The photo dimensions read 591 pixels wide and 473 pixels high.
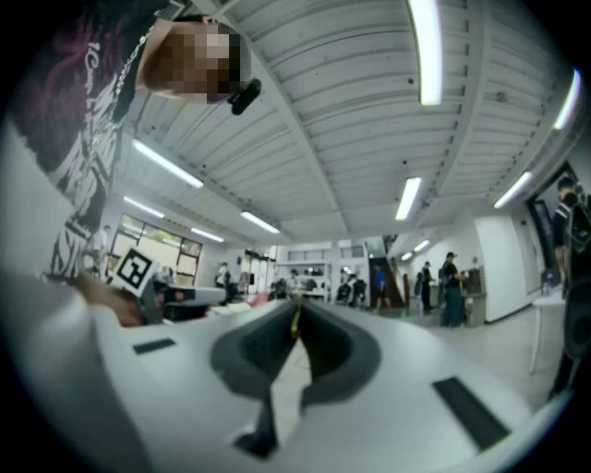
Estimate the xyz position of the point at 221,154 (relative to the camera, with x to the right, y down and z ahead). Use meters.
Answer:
(-1.207, -1.230, 1.832)

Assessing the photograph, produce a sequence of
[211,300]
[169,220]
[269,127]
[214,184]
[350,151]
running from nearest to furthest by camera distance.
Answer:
[211,300]
[269,127]
[350,151]
[214,184]
[169,220]

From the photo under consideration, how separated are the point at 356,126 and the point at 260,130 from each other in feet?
3.895

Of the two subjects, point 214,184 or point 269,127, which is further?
point 214,184

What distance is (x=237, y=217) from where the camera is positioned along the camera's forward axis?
393.8 centimetres

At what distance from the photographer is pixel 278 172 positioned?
2.210 metres

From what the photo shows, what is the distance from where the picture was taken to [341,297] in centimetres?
251.1

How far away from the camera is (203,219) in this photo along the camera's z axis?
4.053m

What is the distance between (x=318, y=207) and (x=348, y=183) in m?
1.002

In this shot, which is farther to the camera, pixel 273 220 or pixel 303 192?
pixel 273 220

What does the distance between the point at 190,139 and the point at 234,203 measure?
5.180 feet

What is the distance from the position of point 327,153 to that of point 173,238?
21.579 ft

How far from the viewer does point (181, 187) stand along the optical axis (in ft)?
8.266

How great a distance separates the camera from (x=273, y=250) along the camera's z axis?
6.535 metres

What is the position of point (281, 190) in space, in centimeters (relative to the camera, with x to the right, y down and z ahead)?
(-34.9, -85.5, 268.8)

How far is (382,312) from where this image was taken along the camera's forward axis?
3.769m

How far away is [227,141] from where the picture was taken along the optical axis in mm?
1626
